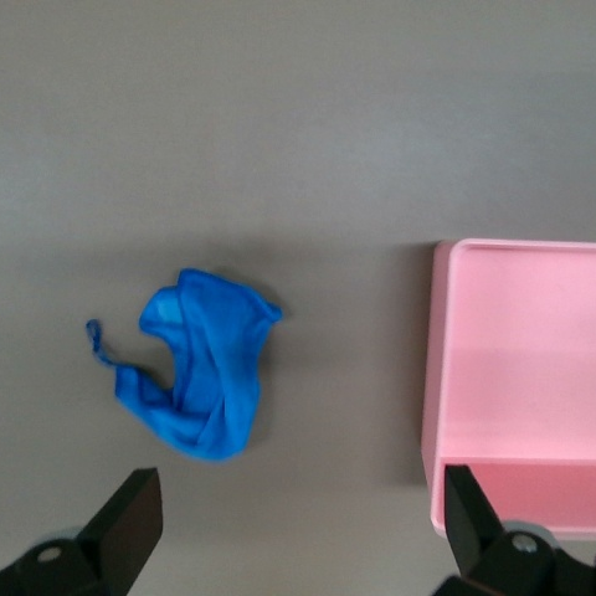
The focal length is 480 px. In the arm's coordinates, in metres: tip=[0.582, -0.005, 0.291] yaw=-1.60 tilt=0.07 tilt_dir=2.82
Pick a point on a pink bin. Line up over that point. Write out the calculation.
Pink bin: at (577, 379)
Where the gripper would land: (326, 304)
Error right in the image ≈ 0.246 m
Error up in the image ≈ -0.075 m
Image right, in the arm's axes = (cos(yaw), sin(yaw)) = (cos(-1.60), sin(-1.60)) = (-0.029, -1.000)
Image up, in the arm's axes = (-sin(yaw), cos(yaw)) = (1.000, -0.029)
Move = error right · image right + error up · image up = 0.246 · (-0.029, -1.000) + (-0.075) · (1.000, -0.029) = (-0.082, -0.244) m
New position = tip + move = (0.582, -0.005) + (-0.082, -0.244) = (0.500, -0.249) m
Length of the move = √((-0.082)² + (-0.244)²) = 0.257 m
Already lined up (within 0.02 m)? 0.257 ≥ 0.02, so no
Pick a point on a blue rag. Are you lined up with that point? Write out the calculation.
Blue rag: at (214, 322)
Where the gripper would land: (326, 304)
Error right in the image ≈ -0.101 m
Error up in the image ≈ -0.010 m
Image right, in the arm's axes = (cos(yaw), sin(yaw)) = (cos(-1.60), sin(-1.60)) = (-0.029, -1.000)
Image up, in the arm's axes = (-sin(yaw), cos(yaw)) = (1.000, -0.029)
Move = error right · image right + error up · image up = -0.101 · (-0.029, -1.000) + (-0.010) · (1.000, -0.029) = (-0.007, 0.101) m
New position = tip + move = (0.582, -0.005) + (-0.007, 0.101) = (0.575, 0.096) m
Length of the move = √((-0.007)² + 0.101²) = 0.101 m
Lined up (within 0.02 m)? 0.101 ≥ 0.02, so no
